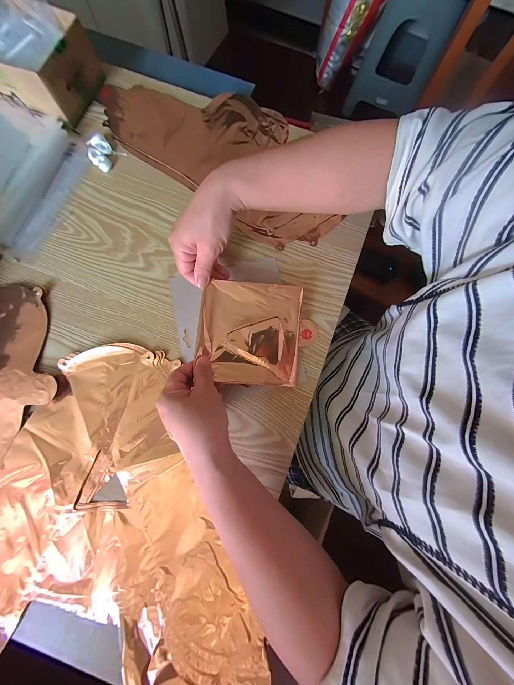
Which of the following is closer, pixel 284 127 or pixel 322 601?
pixel 322 601

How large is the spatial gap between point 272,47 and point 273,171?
7.727 ft

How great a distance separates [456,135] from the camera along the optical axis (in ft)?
0.651

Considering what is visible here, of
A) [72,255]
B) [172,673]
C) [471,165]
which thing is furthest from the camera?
[72,255]

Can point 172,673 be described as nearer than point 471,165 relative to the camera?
No

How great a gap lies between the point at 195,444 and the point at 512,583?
222mm

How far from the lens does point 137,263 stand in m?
0.351

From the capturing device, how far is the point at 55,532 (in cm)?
28.1

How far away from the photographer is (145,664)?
0.262 m

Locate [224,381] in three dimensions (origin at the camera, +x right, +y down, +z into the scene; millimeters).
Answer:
(-41, 50, 296)

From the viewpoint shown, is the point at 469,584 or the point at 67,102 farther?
the point at 67,102

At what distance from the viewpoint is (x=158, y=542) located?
0.928 feet

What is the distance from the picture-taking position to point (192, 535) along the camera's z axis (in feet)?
0.931

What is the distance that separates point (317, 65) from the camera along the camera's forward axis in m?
1.544

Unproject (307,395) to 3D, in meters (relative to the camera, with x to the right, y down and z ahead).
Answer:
(0.069, 0.073, 0.317)

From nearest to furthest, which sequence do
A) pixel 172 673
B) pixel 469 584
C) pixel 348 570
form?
pixel 469 584
pixel 172 673
pixel 348 570

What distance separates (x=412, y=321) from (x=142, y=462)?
1.193ft

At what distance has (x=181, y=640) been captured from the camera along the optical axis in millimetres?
262

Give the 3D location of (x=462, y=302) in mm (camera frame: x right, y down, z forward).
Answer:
(185, -36, 207)

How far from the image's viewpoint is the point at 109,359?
318 mm

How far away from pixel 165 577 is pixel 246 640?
0.369ft

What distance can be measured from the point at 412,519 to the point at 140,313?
0.380 meters

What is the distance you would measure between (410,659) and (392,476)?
0.353 ft
